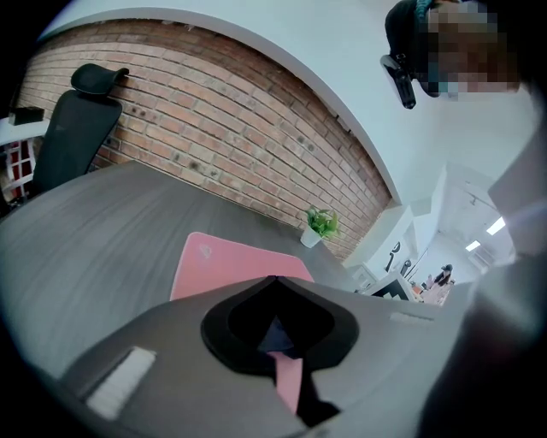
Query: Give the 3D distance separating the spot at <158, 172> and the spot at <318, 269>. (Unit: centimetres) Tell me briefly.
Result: About 81.8 cm, straight-line.
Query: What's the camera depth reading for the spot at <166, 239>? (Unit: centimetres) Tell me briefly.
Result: Around 23.5 cm.
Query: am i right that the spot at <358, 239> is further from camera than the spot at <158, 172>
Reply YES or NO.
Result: YES.
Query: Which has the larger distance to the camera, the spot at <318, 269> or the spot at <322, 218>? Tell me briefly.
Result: The spot at <322, 218>, it's more distant.
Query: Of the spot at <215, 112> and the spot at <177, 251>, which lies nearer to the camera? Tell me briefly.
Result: The spot at <177, 251>, it seems.
